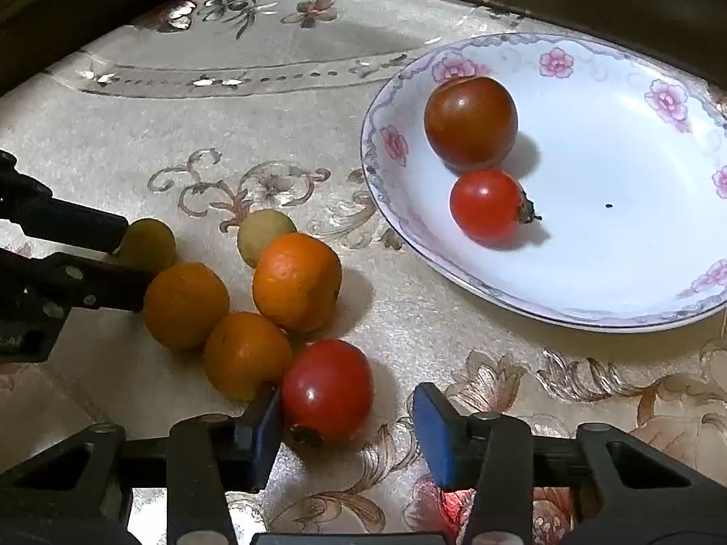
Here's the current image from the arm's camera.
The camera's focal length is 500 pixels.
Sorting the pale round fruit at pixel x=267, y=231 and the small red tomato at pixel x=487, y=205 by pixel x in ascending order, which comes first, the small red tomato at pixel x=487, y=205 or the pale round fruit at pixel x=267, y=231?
The pale round fruit
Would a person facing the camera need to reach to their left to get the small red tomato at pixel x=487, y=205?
Yes
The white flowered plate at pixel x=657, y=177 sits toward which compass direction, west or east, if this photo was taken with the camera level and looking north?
East
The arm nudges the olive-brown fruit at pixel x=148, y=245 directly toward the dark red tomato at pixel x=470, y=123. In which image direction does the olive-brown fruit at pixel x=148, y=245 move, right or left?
Right
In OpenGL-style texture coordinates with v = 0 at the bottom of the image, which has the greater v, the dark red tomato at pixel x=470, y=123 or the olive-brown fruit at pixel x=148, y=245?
The dark red tomato
